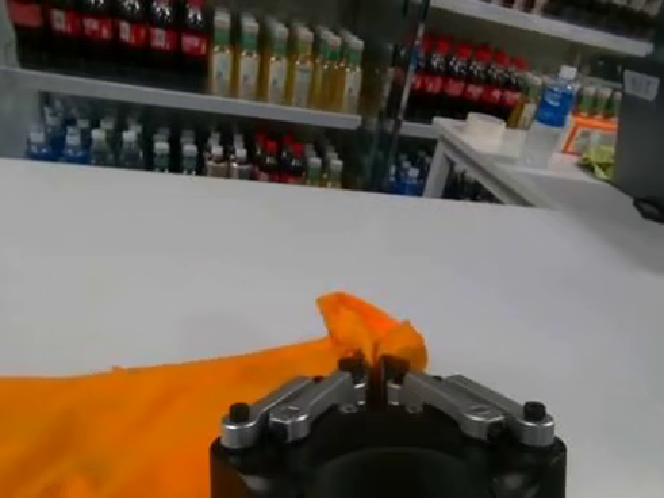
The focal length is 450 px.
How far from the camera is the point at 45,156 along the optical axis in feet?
3.761

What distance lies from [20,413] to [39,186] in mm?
306

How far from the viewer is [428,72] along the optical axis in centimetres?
130.0

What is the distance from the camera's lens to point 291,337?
34.7 centimetres

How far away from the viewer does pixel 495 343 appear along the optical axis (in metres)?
0.388

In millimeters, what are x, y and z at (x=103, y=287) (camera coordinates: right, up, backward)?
(-181, -31, -357)

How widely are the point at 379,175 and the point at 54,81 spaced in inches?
33.13

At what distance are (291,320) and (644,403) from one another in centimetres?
29.8

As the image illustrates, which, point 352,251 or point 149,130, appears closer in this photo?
point 352,251

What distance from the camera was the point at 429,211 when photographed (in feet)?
1.996

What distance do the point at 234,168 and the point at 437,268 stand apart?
0.909 metres

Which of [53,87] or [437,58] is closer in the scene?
[53,87]

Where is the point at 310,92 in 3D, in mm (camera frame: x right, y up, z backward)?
(-59, 432, -1245)

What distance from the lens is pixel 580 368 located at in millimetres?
378

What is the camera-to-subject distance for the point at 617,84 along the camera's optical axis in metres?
1.593

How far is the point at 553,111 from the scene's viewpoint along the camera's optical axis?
2.938 feet

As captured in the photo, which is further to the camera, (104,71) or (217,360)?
(104,71)
